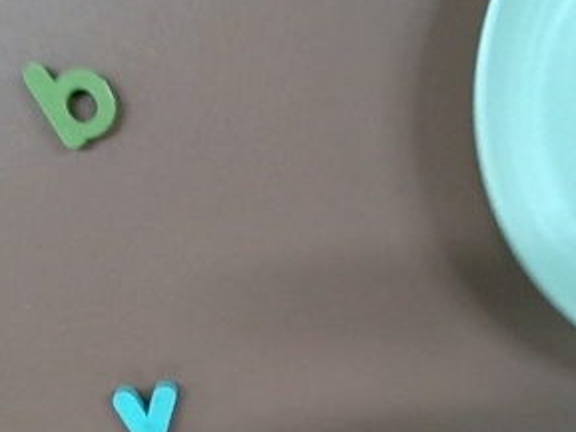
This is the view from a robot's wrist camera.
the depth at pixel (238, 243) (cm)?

28.1

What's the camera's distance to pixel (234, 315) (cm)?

28.4

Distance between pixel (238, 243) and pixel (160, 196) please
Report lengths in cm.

3.3

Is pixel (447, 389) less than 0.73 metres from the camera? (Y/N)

Y.

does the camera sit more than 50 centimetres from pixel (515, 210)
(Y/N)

N.

